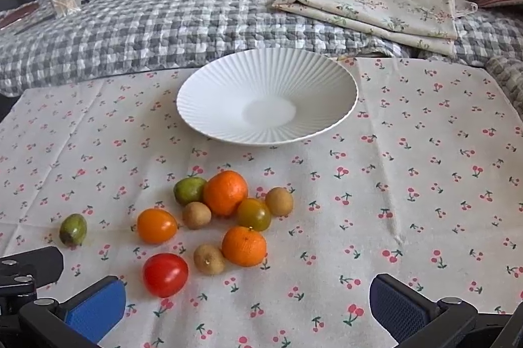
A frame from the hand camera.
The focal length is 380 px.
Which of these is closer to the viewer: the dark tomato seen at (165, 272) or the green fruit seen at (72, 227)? Going with the dark tomato.
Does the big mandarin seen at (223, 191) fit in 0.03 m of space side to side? Nope
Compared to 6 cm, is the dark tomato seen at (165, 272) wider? Nope
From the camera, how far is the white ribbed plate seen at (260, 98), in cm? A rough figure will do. Roughly 49 cm from the viewpoint.
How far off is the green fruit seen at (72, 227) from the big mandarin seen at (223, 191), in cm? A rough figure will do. The distance is about 16 cm.
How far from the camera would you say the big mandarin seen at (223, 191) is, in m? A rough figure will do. The depth is 0.34 m.
